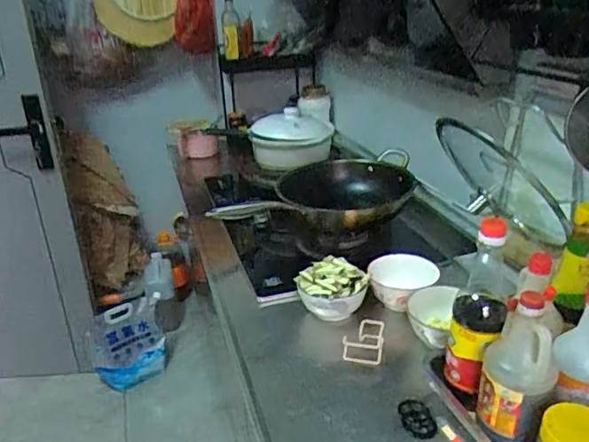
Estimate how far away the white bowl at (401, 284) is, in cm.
102.5
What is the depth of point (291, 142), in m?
1.458
